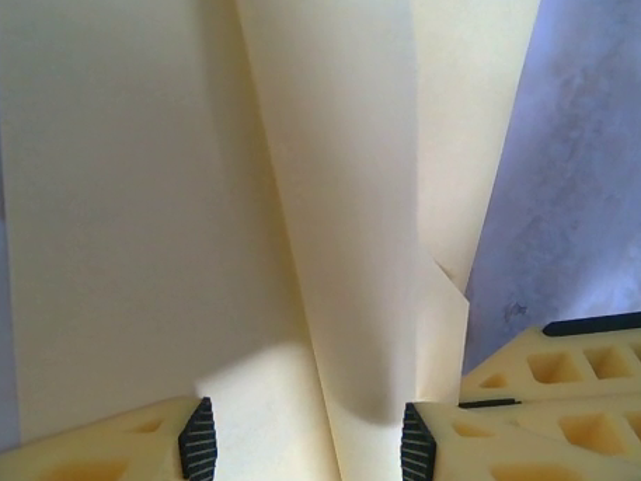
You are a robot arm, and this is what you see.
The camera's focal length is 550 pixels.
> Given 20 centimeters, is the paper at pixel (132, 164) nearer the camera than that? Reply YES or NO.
YES
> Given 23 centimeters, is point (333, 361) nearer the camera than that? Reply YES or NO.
YES
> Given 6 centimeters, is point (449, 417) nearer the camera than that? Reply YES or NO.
NO
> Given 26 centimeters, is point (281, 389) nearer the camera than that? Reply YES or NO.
YES
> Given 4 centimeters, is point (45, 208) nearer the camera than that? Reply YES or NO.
NO
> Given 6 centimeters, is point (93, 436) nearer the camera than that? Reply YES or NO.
NO
